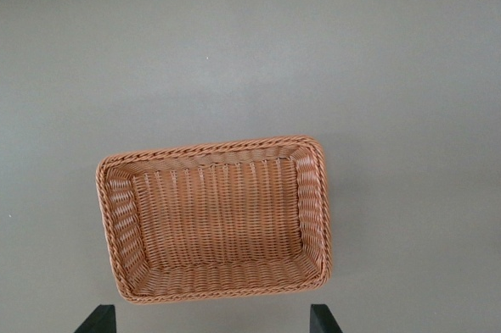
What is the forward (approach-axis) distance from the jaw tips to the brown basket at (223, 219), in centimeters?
39.4
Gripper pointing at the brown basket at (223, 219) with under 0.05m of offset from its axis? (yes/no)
Yes.
